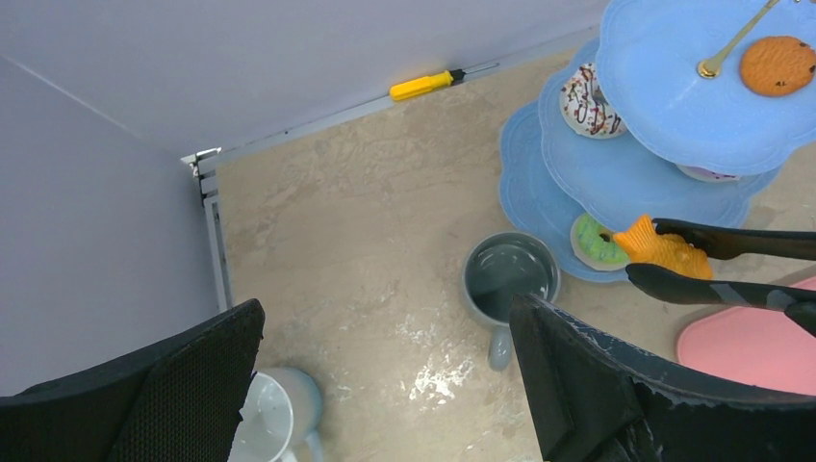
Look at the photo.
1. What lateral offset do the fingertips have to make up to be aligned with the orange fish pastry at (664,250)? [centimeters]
15.3 centimeters right, approximately.
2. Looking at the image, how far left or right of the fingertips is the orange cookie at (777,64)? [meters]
0.241 meters right or so.
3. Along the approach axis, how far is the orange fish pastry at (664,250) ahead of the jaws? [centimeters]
The orange fish pastry at (664,250) is 7.2 centimeters ahead.
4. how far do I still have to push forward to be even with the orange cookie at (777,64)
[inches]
Close to 6.9 inches.
